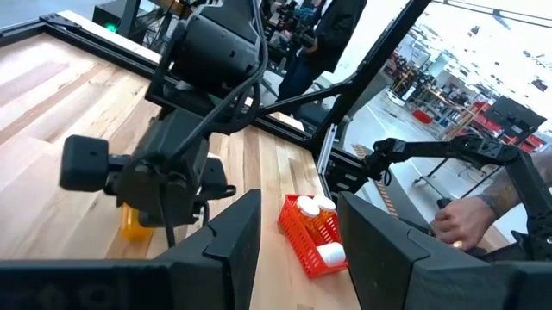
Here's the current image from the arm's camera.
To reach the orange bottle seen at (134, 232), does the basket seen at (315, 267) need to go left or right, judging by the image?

Left.

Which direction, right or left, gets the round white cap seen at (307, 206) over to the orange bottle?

Left.

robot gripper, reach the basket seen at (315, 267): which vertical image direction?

Down.

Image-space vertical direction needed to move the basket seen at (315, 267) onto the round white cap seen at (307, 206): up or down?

Up.

